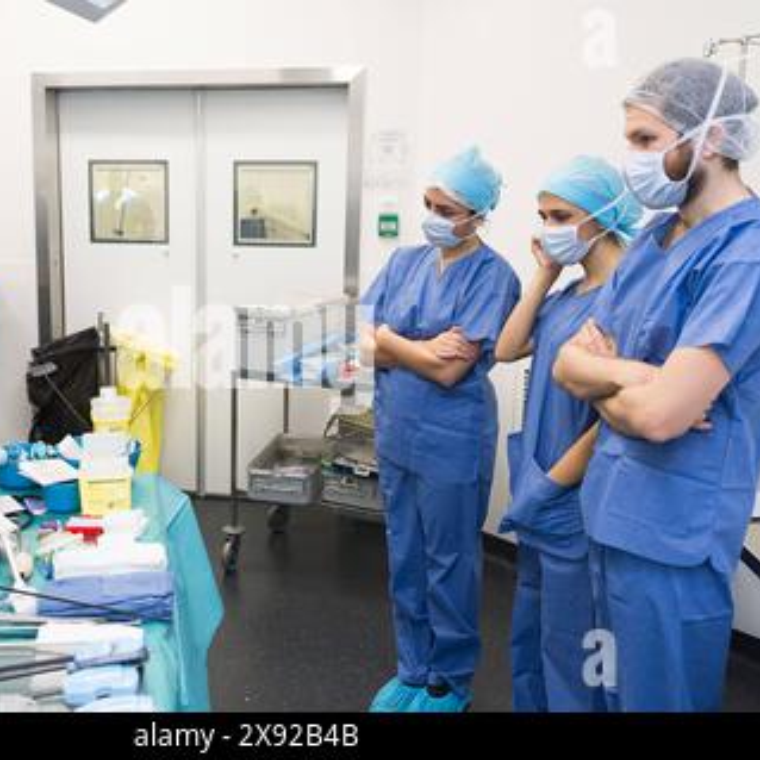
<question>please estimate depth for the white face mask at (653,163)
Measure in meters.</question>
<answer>1.87</answer>
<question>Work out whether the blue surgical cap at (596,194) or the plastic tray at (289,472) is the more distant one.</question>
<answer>plastic tray</answer>
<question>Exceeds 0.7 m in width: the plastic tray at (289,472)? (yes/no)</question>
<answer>no</answer>
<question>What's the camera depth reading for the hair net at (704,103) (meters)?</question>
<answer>1.78</answer>
